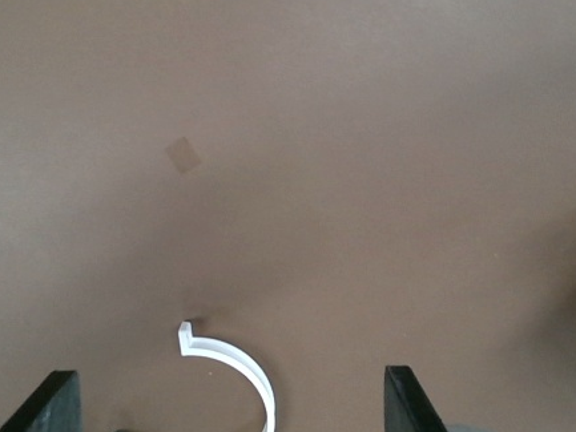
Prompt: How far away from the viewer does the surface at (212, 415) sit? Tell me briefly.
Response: Looking through the camera, the surface at (212, 415) is about 21.3 inches away.

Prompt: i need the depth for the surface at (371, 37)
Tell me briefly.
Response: From the lens, the surface at (371, 37) is about 17.8 inches away.

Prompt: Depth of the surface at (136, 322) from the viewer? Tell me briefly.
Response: The z-distance from the camera to the surface at (136, 322) is 20.2 inches.

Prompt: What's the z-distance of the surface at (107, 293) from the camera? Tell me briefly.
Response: The depth of the surface at (107, 293) is 19.9 inches.

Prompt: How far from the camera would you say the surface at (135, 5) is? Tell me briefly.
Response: From the viewpoint of this photo, the surface at (135, 5) is 17.3 inches away.

